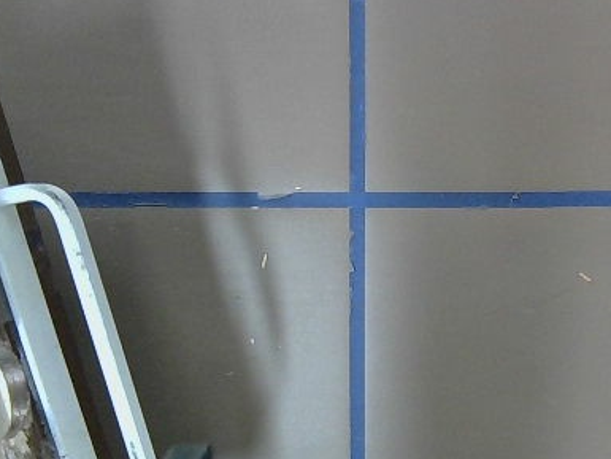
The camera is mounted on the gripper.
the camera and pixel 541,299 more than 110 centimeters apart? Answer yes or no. no
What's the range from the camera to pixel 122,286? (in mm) That's 493 millimeters.
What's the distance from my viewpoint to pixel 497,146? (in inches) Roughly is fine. Looks like 18 inches.
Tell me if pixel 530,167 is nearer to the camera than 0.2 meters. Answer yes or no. no
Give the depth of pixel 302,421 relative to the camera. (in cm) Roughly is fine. Somewhere near 49 centimeters.
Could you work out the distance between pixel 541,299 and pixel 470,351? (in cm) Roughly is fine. I'd say 6 centimeters.
